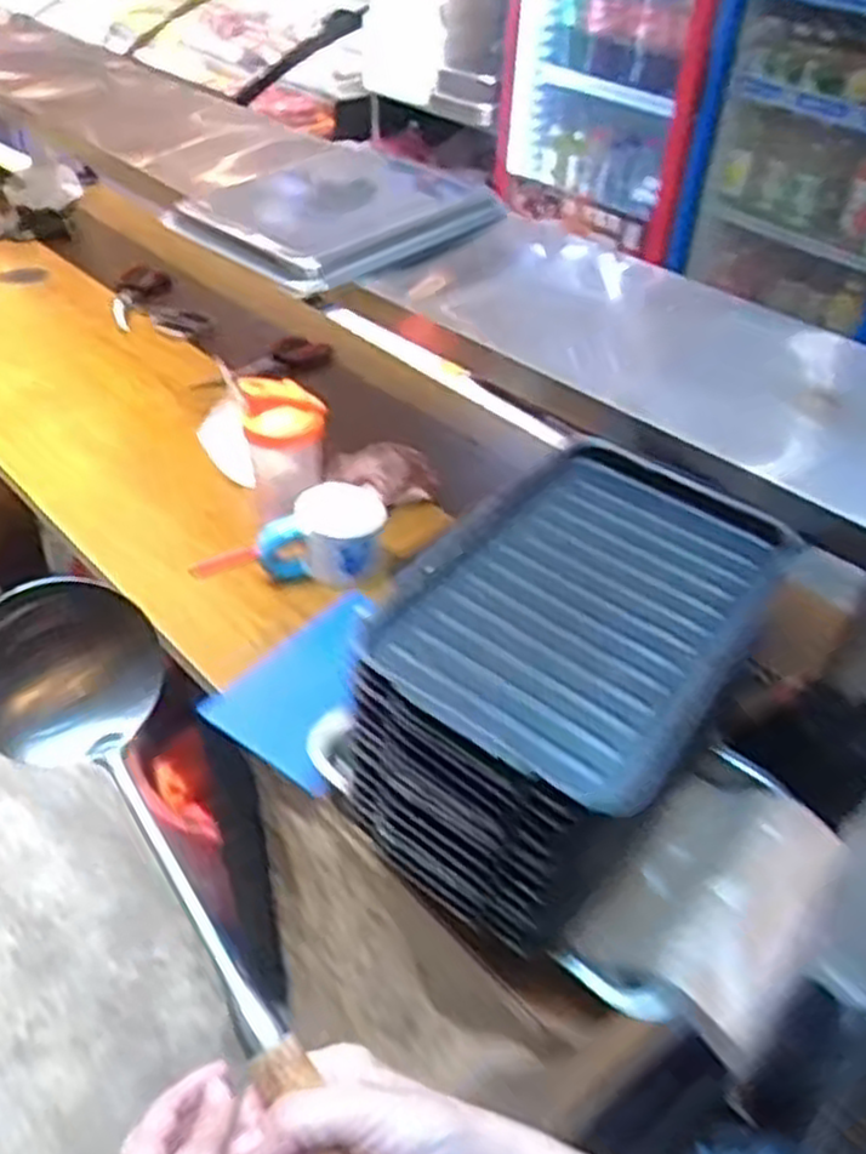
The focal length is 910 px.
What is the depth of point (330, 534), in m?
0.963
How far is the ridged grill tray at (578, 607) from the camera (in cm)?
64.4
